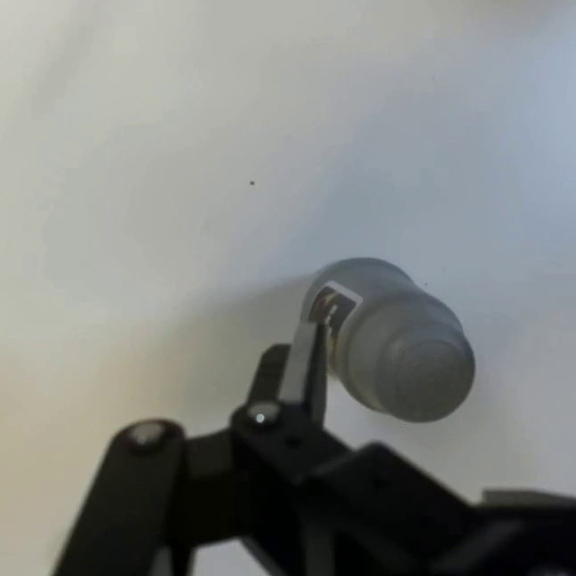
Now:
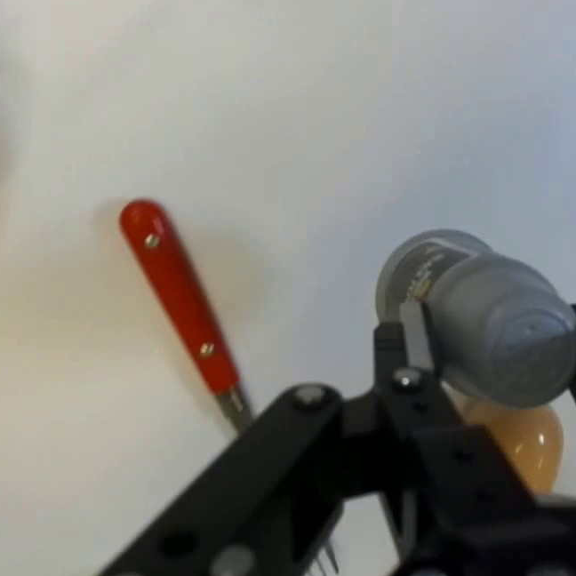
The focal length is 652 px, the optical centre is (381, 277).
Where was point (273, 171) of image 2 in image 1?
hidden
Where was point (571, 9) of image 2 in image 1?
[524, 200]
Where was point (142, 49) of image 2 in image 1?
[75, 364]
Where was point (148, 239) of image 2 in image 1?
hidden
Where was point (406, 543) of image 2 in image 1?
on the gripper
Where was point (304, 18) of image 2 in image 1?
[246, 285]
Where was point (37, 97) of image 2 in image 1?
out of view
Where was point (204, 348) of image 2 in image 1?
out of view
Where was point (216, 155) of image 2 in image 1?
hidden
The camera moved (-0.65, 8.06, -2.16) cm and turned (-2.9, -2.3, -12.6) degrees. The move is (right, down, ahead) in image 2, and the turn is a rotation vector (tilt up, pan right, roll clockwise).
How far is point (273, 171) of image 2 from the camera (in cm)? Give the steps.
Match in image 1: hidden, so can't triangulate
Depth ~ 26.2 cm
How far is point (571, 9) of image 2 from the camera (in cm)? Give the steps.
Match in image 1: (524, 200)
Lens distortion: small
Without the rotation = (524, 200) rotated by (2.9, 2.3, 12.6) degrees = (570, 202)
Shift in y = 202 - 9 = 193 px
Pixels from centre = 202 - 277 = -75 px
Depth = (focal length * move down - pixels from centre * move ahead) / shift = (652 * 8.06 - (-75) * (-2.16)) / 193 = (5255.12 - 162) / 193 = 5093.12 / 193 = 26.4 cm
